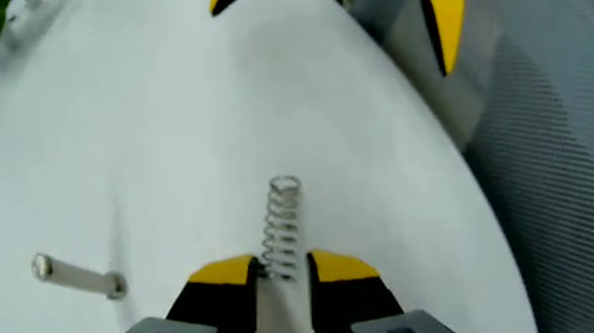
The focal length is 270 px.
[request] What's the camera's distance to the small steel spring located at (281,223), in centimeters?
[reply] 12.9 cm
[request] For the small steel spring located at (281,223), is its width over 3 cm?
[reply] no
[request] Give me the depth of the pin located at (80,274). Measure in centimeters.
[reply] 8.3 cm
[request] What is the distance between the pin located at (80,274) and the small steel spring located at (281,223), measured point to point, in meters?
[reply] 0.103 m
